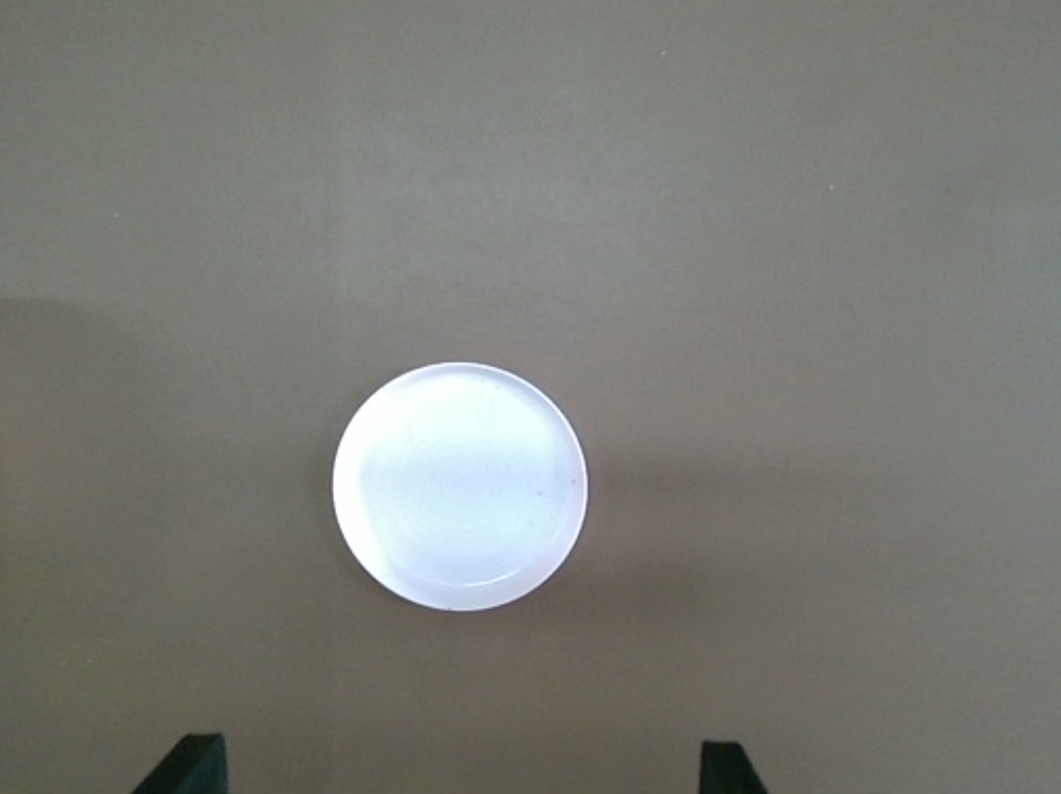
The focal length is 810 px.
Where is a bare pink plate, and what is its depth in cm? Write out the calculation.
Position in the image: (459, 484)
Edge pixels: (332, 487), (588, 487)
Apparent size = 588 - 332 = 256 px
Physical size ≈ 18.7 cm
Depth = focal length × physical size / apparent size = 810 × 18.7 / 256 = 59.2 cm
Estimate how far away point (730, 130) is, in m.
0.562
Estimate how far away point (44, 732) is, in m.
0.639
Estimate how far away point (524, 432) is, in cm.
59.7
